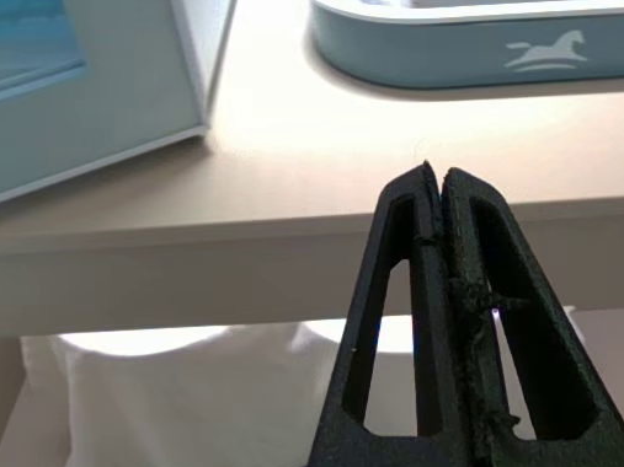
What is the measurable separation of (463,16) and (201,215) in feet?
0.72

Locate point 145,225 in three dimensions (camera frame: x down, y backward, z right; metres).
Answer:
(-0.005, -0.488, -0.100)

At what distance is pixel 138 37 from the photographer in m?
0.48

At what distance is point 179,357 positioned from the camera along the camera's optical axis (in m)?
0.76

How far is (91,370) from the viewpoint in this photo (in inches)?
30.42

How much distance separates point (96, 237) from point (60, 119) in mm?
81

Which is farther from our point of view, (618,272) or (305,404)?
(305,404)

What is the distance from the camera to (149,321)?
547mm

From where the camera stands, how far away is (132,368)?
76.2 centimetres

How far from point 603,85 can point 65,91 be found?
14.05 inches

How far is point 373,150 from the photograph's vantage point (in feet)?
1.69

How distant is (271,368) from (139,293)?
25.9 centimetres

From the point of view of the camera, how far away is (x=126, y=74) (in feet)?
1.64

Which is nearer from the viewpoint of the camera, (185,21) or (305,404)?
(185,21)

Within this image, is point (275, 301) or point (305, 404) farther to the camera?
point (305, 404)

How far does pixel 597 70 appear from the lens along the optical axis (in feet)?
1.77

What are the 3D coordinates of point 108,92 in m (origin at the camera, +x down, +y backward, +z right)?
(-0.088, -0.507, -0.127)

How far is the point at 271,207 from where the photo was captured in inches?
19.08

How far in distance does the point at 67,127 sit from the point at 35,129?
1.9 centimetres

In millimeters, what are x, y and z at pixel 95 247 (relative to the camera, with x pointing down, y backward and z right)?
(9, -499, -133)

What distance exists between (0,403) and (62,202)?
57.6 centimetres
